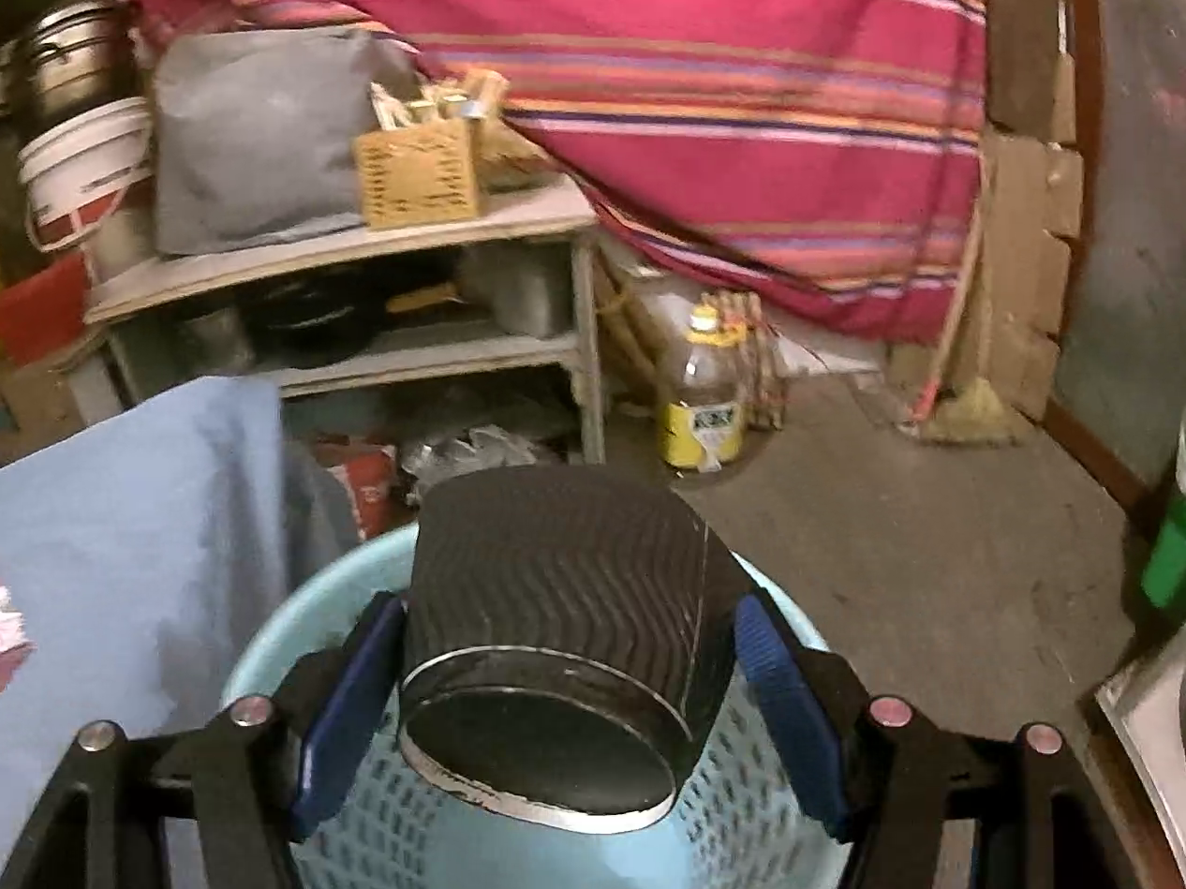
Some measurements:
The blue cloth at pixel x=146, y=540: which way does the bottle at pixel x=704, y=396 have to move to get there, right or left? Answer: Left.
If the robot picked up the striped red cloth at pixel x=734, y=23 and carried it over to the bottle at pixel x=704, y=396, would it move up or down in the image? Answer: Down.
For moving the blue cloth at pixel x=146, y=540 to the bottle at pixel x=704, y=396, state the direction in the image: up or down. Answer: Up.
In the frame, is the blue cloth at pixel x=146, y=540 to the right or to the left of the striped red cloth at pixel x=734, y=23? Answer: Left.
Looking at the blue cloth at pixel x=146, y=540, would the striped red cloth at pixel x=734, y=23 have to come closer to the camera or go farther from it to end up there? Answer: Closer.
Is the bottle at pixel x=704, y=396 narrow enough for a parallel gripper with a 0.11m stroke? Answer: No.
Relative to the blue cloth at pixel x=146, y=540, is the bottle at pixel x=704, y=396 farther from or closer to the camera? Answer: Farther.
